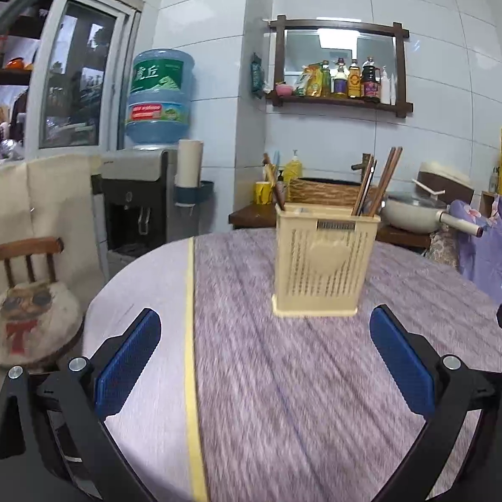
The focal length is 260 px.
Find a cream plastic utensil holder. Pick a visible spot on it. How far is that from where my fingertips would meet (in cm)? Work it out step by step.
Where the fingertips would meet: at (265, 302), depth ~ 13.1 cm
Cream plastic utensil holder: at (324, 245), depth ~ 33.9 cm
Ahead = object depth - fingertip depth = 33.9 - 13.1 = 20.8 cm
Right of the fingertips ~ 7.9 cm
Down from the fingertips ~ -2.0 cm
Total distance = sqrt(ahead**2 + right**2 + down**2) = sqrt(20.8**2 + 7.9**2 + (-2.0)**2) = 22.3 cm
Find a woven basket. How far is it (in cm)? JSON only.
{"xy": [303, 189], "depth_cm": 98.9}
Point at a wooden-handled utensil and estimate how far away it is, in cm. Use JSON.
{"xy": [374, 205], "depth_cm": 35.4}
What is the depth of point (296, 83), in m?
1.180
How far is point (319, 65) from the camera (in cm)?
110.6
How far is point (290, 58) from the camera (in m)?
1.208
